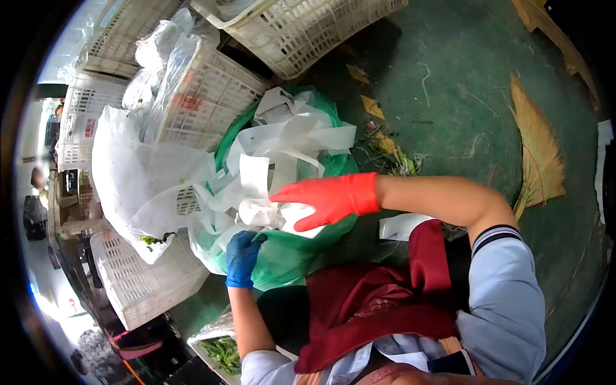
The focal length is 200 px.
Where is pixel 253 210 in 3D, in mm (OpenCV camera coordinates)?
(-138, 38, 407)

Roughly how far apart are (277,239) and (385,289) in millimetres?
292

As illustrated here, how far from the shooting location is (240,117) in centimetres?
53.4

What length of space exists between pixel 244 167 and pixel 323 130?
0.222 meters

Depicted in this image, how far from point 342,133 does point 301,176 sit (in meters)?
0.168

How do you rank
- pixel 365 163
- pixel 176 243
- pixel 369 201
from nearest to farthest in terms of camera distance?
pixel 369 201 → pixel 365 163 → pixel 176 243

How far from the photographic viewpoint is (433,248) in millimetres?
324

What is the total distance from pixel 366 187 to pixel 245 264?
0.893 ft

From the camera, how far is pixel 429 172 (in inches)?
21.97

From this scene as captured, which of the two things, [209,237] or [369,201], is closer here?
[369,201]

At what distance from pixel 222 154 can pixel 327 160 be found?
0.301m

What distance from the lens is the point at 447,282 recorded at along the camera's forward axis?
0.262m

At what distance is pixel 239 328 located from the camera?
305 millimetres

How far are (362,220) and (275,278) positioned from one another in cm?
32.8

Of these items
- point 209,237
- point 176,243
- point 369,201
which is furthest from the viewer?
point 176,243

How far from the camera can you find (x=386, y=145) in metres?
0.601

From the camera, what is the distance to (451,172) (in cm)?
54.5

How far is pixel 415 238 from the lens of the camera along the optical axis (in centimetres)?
38.8

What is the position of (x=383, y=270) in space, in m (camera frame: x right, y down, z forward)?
(0.181, 0.214, 0.486)

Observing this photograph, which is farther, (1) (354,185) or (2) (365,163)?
(2) (365,163)

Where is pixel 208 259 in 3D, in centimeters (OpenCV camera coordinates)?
(-30.7, 19.1, 47.2)

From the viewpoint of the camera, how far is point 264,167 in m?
0.386

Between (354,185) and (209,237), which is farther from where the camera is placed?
(209,237)
